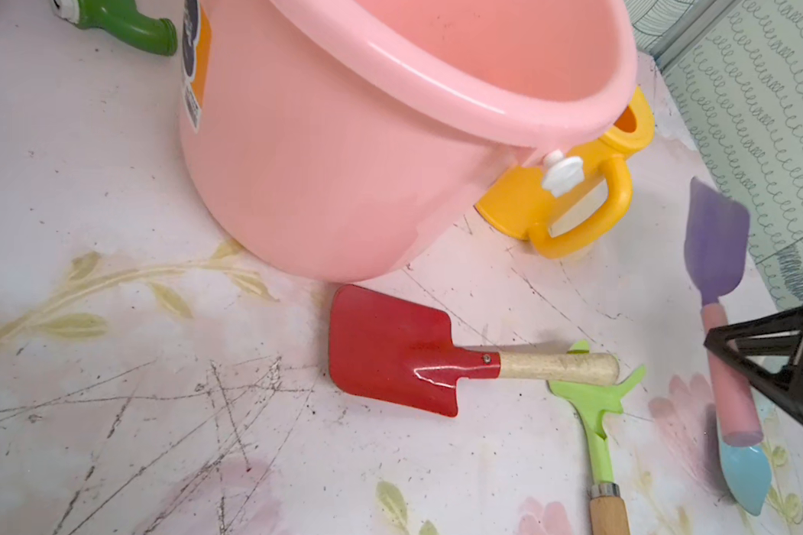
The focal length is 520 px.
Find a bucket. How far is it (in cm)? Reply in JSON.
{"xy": [409, 47], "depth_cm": 15.5}
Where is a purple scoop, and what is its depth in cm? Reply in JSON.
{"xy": [714, 280], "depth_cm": 42.2}
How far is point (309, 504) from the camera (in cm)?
26.3
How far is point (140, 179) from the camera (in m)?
0.290
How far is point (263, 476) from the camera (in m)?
0.258
